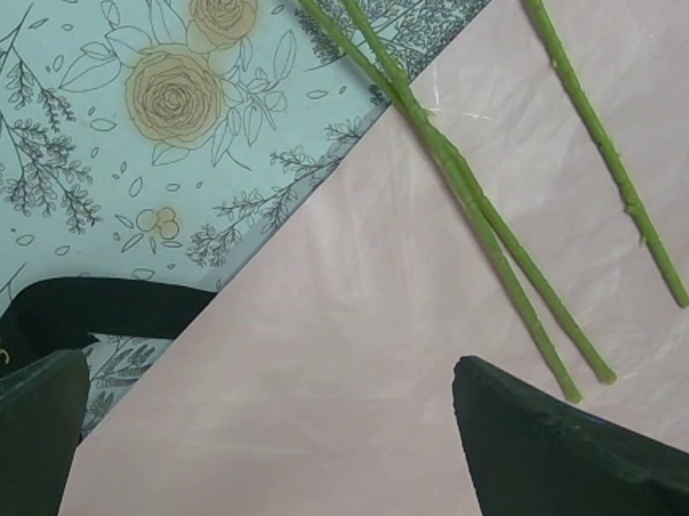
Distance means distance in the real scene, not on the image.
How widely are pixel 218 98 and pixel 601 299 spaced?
0.205 m

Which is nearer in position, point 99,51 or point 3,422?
point 3,422

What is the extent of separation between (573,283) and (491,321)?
45mm

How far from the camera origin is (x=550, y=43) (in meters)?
0.286

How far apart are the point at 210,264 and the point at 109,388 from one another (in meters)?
0.070

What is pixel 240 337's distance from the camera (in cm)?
25.9

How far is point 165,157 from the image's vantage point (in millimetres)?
254

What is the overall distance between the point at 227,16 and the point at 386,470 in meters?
0.214

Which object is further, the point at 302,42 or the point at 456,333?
the point at 456,333

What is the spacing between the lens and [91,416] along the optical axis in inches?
10.19

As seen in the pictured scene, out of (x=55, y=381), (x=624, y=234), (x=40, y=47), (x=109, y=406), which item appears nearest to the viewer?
(x=55, y=381)

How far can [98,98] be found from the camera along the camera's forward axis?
0.801 ft

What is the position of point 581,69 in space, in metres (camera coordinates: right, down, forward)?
(0.104, -0.083, 0.295)

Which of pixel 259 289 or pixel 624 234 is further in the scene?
pixel 624 234

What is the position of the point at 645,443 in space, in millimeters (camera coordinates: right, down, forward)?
(45, 28, 97)

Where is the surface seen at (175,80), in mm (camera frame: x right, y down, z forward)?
(-69, -72, 252)

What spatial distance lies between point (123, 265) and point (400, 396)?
0.138 metres

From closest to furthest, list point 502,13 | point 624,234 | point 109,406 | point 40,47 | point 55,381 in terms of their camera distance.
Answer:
point 55,381
point 40,47
point 109,406
point 502,13
point 624,234

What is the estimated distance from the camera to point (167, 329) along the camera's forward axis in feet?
0.855

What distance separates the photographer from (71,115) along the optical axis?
242mm

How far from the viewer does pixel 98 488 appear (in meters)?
0.255

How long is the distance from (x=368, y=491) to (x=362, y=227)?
127 mm

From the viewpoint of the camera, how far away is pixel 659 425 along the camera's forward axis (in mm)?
338
